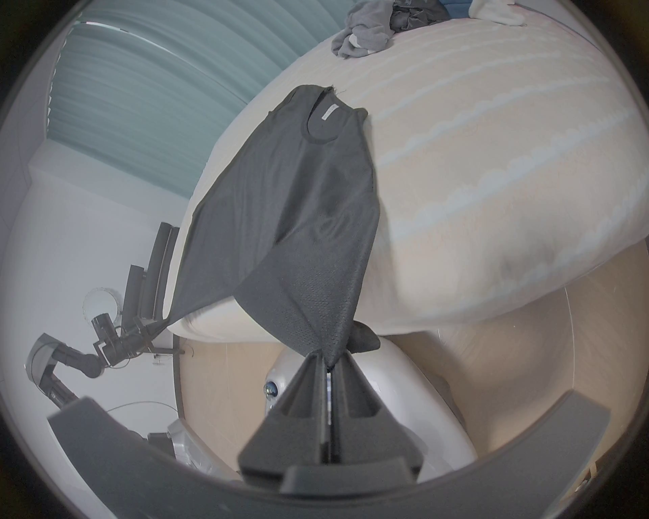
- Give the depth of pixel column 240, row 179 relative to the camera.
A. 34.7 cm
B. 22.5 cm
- A. 34.7 cm
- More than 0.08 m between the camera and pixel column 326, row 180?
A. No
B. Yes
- B. Yes
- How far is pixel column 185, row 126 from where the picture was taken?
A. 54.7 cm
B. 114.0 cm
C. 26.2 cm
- B. 114.0 cm
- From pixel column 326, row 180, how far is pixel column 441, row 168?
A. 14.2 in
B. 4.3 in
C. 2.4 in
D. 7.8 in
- B. 4.3 in
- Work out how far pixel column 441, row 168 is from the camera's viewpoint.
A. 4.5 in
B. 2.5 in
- A. 4.5 in
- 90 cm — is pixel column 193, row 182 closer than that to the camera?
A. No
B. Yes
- A. No
